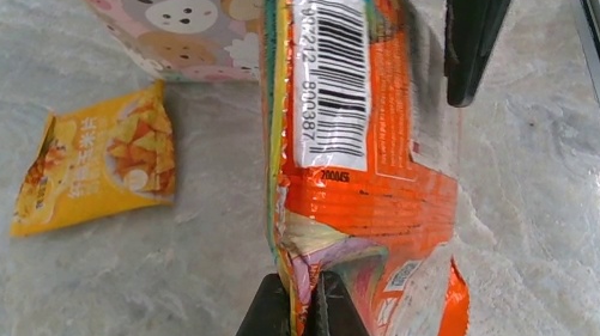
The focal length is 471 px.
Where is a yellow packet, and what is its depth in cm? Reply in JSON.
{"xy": [100, 167], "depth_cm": 41.5}
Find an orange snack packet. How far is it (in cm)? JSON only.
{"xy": [363, 149], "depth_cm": 9.4}
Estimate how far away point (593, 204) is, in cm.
31.2
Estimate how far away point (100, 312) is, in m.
0.368
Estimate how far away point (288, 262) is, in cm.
8.1
